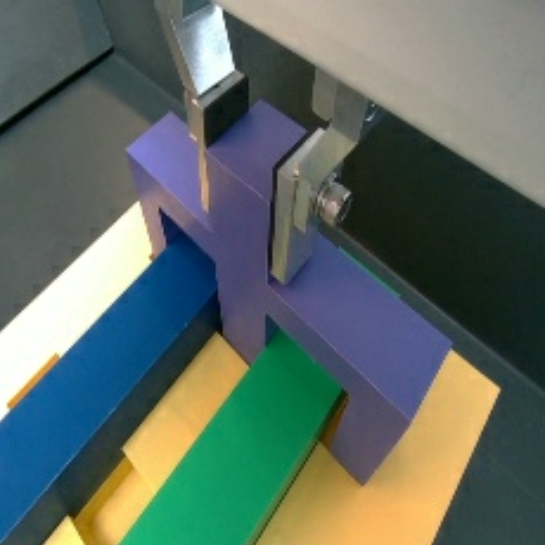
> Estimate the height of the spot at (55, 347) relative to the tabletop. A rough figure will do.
54mm
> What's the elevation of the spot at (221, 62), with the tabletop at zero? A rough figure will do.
164mm
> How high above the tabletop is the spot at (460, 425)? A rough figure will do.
54mm
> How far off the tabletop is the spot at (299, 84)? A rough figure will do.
65mm
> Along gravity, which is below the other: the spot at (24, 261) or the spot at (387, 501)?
The spot at (24, 261)
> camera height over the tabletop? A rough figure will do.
240mm
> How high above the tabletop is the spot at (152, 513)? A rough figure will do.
81mm
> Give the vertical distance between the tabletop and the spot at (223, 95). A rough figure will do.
160mm
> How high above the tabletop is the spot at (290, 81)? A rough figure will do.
63mm
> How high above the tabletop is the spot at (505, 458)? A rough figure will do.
0mm
